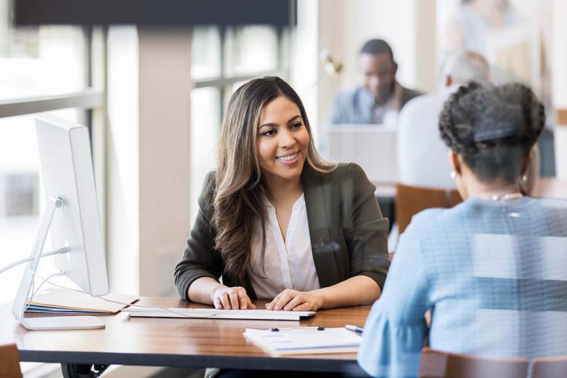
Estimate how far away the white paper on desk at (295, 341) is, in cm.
348.5
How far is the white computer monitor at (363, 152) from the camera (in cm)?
478.6
